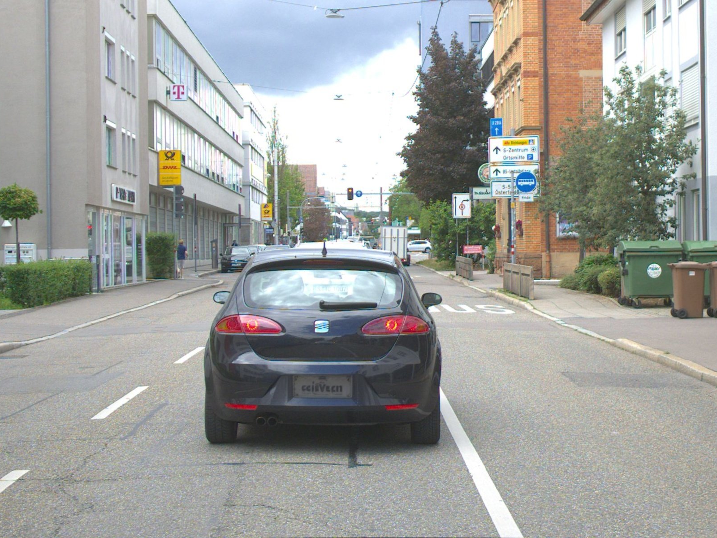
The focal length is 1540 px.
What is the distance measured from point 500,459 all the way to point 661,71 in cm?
3201

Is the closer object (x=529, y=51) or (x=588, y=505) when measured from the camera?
(x=588, y=505)

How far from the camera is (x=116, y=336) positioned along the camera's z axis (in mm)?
26735

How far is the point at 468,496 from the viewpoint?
928cm

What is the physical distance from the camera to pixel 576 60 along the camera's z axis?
5285cm

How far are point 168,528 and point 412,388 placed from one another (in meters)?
2.67

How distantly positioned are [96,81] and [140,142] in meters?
7.73

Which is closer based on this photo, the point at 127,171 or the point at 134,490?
the point at 134,490

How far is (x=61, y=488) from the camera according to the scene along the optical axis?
9.74m

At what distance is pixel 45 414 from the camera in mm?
13984

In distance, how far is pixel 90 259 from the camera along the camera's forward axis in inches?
1633

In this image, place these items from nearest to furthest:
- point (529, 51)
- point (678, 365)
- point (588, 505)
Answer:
point (588, 505) < point (678, 365) < point (529, 51)

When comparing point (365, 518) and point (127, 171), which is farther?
point (127, 171)

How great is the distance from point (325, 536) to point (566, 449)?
12.4ft

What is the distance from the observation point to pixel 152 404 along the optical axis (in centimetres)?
1466

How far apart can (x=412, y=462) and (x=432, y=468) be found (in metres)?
0.30

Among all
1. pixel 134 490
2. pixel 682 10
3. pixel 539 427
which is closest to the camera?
pixel 134 490

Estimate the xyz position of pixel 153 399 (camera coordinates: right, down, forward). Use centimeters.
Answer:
(-198, 126, 1493)

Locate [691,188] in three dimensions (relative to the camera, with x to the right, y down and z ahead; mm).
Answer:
(7903, -1895, 36340)

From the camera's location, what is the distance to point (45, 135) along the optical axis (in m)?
44.7

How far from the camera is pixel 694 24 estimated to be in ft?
119

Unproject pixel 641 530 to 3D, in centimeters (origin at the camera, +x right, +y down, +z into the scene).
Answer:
(152, 140, 826)

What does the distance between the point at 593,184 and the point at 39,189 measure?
587 inches
